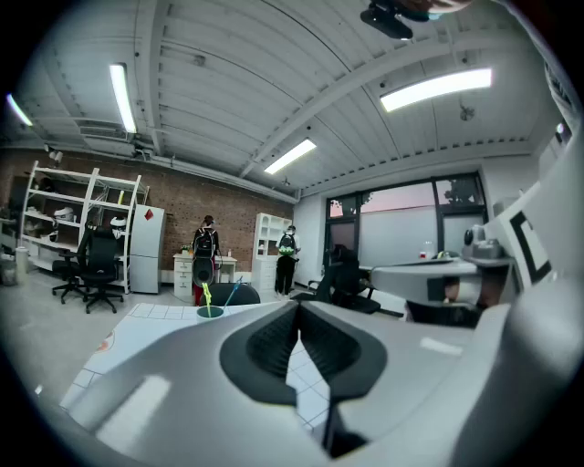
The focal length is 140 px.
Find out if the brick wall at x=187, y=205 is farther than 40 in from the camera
Yes
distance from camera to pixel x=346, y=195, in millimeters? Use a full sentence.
The estimated depth of pixel x=346, y=195 from the camera is 3435 mm.
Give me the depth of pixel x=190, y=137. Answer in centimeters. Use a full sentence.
The z-distance from the camera to pixel x=190, y=137 is 180.7 cm.
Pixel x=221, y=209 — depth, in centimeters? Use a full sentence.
Seen from the camera, pixel x=221, y=209 lies at a depth of 298.7 cm.
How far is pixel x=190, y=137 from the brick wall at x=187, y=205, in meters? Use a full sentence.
The direct distance between pixel x=190, y=137 and the brick wall at x=187, y=205 works out to 1.392 m.
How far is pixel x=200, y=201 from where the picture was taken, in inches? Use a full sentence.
Seen from the camera, pixel x=200, y=201 lies at a depth of 105.2 in.
